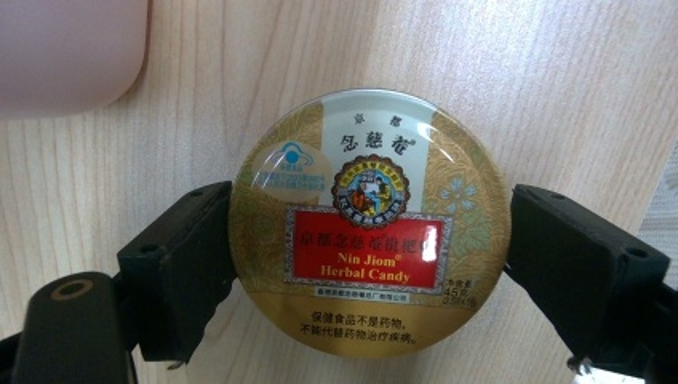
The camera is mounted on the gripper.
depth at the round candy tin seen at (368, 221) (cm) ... 7.6
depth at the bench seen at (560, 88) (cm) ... 9.7
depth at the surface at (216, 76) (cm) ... 10.1
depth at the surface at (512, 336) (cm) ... 11.6
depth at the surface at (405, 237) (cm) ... 7.6
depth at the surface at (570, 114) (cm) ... 9.8
